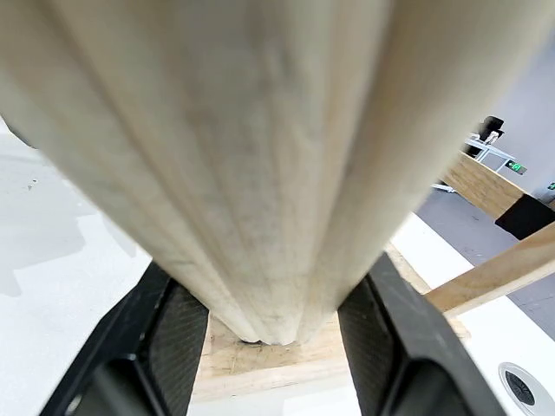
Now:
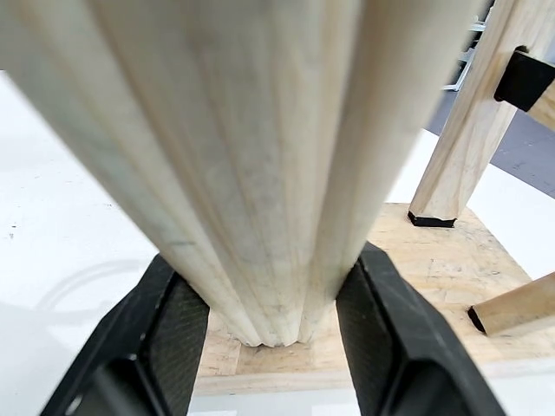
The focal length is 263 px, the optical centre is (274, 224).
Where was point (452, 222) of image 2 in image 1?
hidden
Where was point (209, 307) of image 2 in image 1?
on the gripper
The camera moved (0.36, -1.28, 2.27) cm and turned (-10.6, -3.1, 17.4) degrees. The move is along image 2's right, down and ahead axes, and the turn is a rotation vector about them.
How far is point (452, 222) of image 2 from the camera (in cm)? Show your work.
In image 1: hidden, so can't triangulate
Depth by eye ≈ 20.8 cm
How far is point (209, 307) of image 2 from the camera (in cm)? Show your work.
In image 1: it moves with the camera, so can't triangulate
Depth by eye ≈ 8.2 cm
